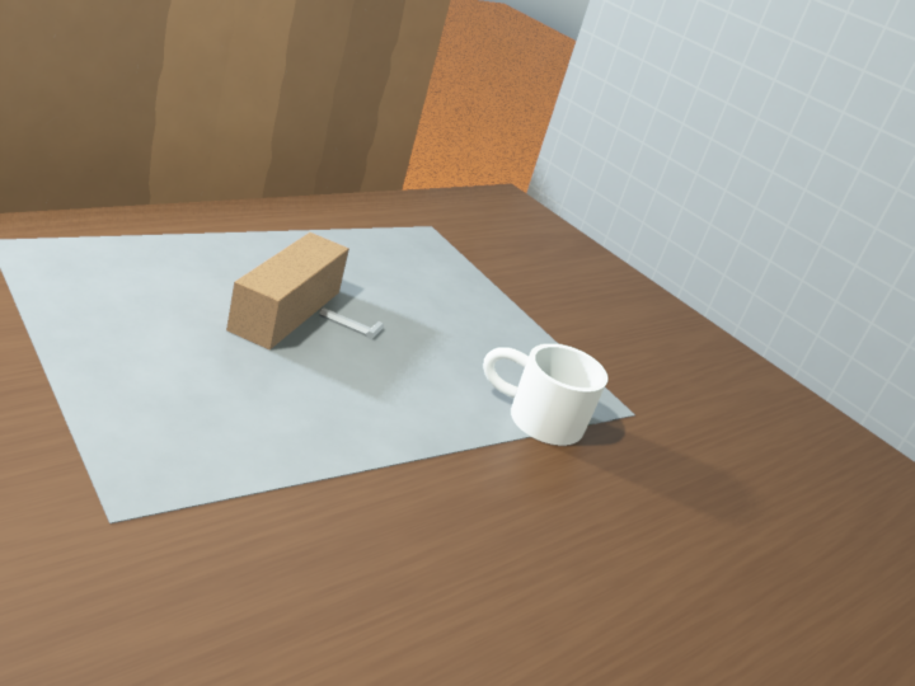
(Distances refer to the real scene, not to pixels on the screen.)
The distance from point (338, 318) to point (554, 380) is 22.4 centimetres.
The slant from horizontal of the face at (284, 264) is 0°.
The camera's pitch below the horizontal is 30°.
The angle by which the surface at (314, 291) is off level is 90°.
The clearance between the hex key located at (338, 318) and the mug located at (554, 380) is 11.2 centimetres.
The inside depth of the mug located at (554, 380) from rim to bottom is 5.7 centimetres.
